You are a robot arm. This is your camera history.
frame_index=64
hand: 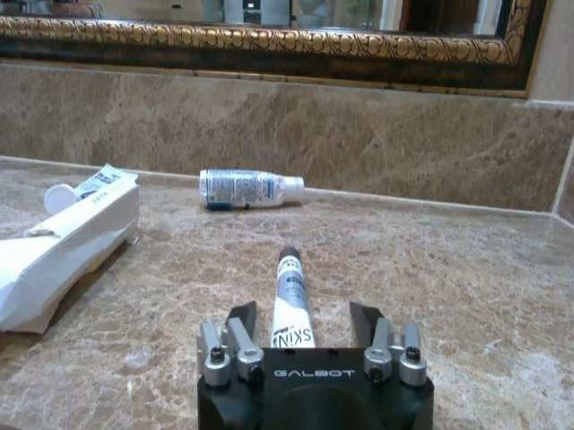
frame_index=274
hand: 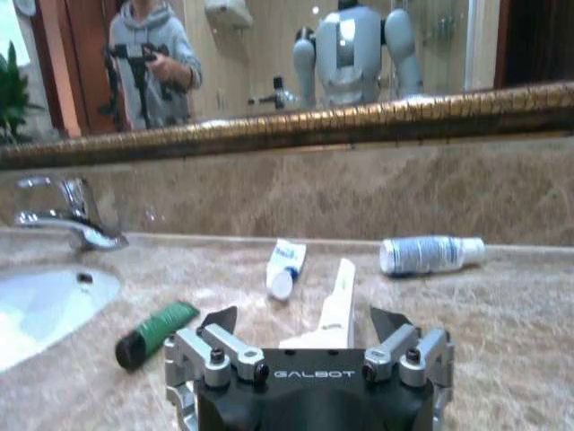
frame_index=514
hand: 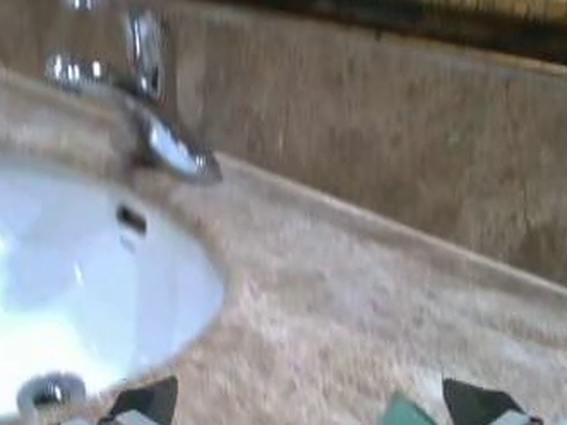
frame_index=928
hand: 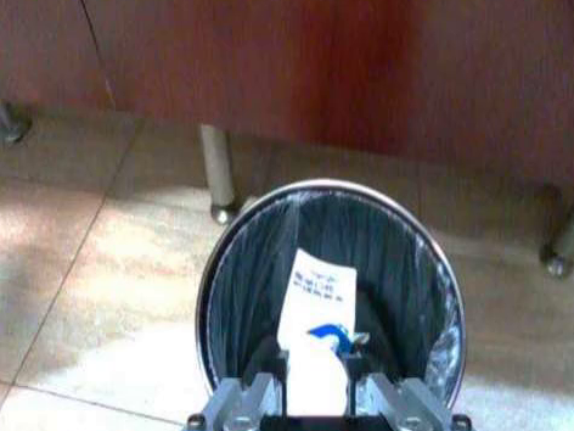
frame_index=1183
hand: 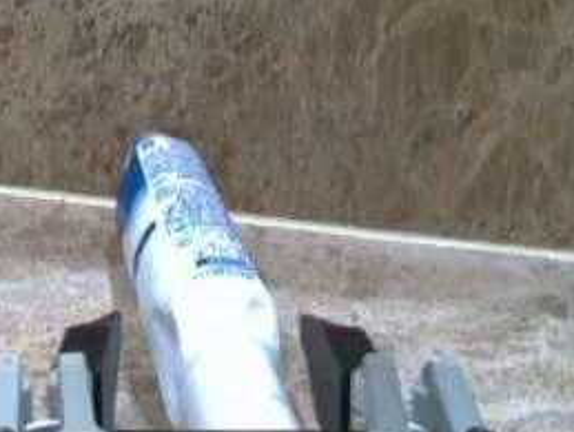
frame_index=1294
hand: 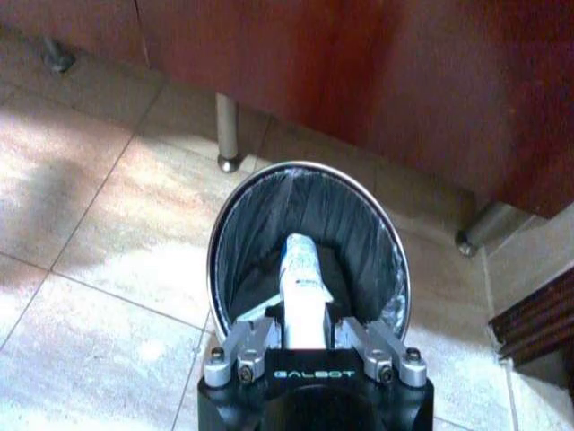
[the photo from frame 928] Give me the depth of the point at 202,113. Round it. ~51cm
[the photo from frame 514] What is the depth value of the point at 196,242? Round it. ~48cm
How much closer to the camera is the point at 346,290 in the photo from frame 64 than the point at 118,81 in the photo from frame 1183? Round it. 4cm
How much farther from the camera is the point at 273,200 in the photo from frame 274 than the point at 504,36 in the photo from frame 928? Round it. 15cm
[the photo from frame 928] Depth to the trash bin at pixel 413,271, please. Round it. ~38cm
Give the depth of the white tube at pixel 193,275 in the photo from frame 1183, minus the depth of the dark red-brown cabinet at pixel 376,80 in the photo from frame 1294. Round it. -19cm
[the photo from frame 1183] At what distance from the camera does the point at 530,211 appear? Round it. ~36cm
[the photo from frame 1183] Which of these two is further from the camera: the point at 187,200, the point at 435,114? the point at 435,114
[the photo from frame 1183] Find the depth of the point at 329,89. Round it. ~32cm
